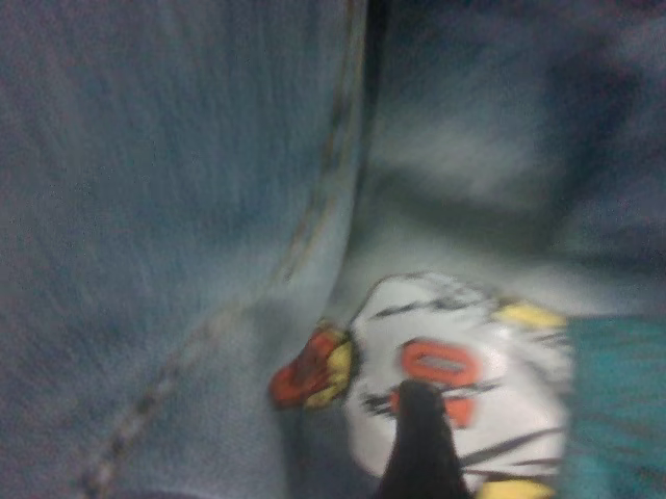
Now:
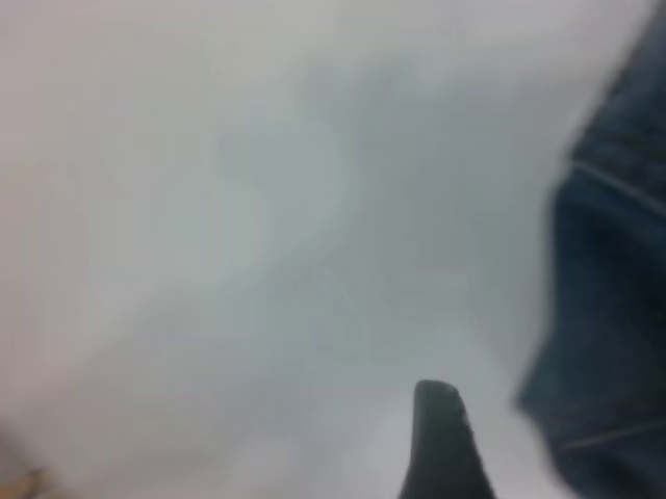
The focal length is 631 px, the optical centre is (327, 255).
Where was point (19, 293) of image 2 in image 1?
out of view
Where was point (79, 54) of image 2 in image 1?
out of view
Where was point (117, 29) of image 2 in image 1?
out of view
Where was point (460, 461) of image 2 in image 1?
on the gripper
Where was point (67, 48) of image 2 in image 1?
out of view
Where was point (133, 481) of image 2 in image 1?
out of view
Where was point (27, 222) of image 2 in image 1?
out of view
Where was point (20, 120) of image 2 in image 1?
out of view
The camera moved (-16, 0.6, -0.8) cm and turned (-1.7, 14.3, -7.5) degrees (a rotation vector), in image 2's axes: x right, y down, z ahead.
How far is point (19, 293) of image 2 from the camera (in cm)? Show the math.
Match in image 1: out of view, so can't triangulate
Depth ≈ 34.2 cm
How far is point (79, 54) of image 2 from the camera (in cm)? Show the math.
Match in image 1: out of view, so can't triangulate
Depth ≈ 30.8 cm
